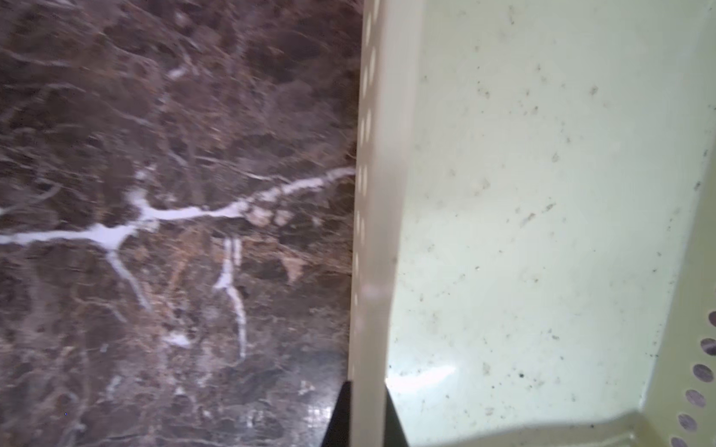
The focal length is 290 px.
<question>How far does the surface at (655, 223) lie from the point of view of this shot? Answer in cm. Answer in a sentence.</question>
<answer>The depth is 17.7 cm.</answer>
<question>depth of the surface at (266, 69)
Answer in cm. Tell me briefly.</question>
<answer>Roughly 16.5 cm.</answer>
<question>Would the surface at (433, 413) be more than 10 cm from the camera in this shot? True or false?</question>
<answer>true</answer>
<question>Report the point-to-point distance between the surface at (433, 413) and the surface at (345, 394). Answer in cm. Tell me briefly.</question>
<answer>roughly 14.1 cm</answer>
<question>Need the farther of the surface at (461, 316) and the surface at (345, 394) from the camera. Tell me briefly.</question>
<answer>The surface at (461, 316), I'd say.</answer>
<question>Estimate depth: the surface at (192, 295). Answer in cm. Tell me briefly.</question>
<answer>Roughly 17.1 cm.</answer>
